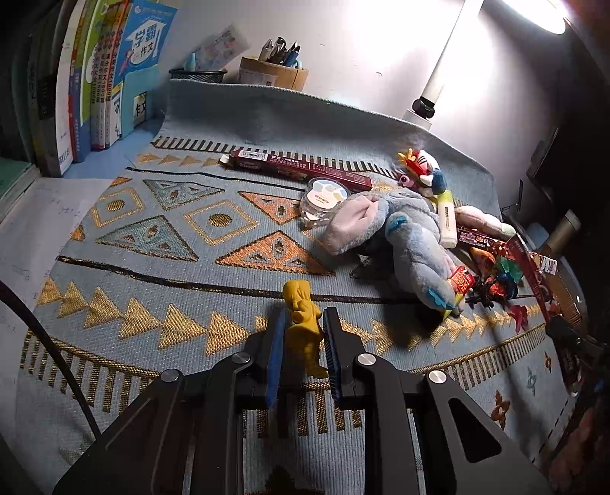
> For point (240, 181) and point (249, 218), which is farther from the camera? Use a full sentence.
In terms of distance to the camera, between point (240, 181) and point (249, 218) the larger belongs to point (240, 181).
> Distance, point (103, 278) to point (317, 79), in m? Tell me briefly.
The distance from point (103, 278) to point (317, 79) is 0.374 meters.
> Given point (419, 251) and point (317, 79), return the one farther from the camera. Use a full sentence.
As for point (419, 251) and point (317, 79), the farther away is point (317, 79).
